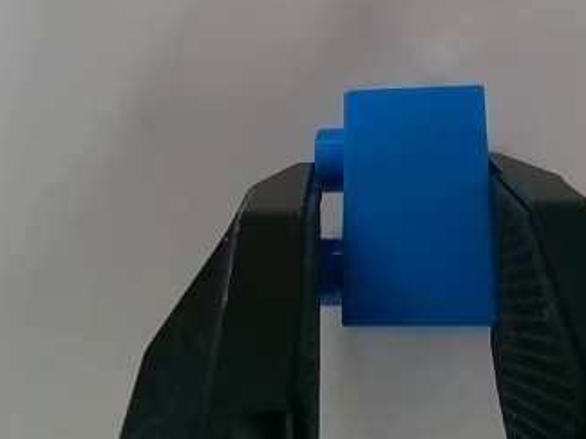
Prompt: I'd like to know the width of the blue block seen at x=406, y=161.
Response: Approximately 0.7 inches.

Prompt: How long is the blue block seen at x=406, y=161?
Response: It comes to about 1.2 inches.

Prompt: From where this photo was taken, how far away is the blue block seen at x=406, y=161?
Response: The camera is 3.6 inches from the blue block seen at x=406, y=161.

